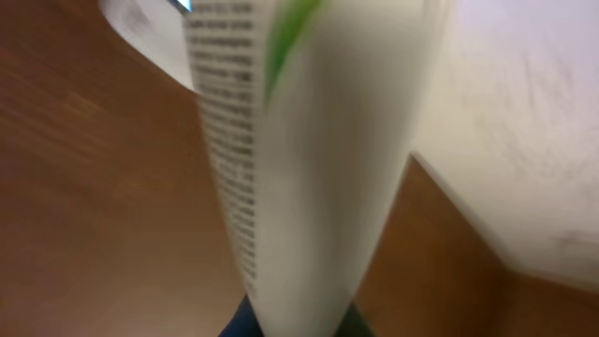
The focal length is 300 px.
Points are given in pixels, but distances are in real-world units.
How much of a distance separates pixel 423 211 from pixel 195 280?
0.372m

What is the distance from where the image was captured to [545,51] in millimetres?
245

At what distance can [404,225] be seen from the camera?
1.549ft

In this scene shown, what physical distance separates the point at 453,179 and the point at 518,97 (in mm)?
225

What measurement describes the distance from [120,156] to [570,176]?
0.487 meters

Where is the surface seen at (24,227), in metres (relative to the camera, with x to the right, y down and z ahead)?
(-0.203, 0.045, 0.224)

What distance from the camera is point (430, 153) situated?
46.2 cm

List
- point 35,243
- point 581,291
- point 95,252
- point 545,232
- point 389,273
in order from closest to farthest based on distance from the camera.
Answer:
1. point 35,243
2. point 95,252
3. point 389,273
4. point 545,232
5. point 581,291

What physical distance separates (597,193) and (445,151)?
0.570 feet

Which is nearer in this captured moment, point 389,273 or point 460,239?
point 389,273

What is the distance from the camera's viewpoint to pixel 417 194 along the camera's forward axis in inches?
19.32

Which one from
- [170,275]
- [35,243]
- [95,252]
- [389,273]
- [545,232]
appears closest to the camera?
[35,243]

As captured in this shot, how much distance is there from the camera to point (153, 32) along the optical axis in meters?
0.230

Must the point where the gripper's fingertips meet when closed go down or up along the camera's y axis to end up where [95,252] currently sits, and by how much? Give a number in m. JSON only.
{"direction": "down", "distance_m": 0.035}

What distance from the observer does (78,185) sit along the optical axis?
24.2 cm

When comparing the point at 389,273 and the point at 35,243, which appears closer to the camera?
the point at 35,243

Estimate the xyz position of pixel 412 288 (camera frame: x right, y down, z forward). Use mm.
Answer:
(184, 194, 482)

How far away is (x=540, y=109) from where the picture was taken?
0.970 feet

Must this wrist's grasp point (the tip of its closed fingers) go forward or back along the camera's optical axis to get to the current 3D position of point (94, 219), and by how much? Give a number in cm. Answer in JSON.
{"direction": "forward", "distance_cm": 15.3}

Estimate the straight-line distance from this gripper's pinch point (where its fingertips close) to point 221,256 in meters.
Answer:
0.233

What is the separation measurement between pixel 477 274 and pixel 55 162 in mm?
696

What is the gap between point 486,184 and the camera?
0.464 meters

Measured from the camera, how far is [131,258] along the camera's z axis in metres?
0.262

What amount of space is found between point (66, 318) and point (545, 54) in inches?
17.32

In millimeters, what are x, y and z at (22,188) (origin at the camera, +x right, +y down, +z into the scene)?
(-204, 16, 224)

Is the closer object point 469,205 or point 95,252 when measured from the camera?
point 95,252

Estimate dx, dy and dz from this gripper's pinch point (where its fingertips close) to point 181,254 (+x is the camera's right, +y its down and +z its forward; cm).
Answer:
(-10.9, 4.7, 19.1)
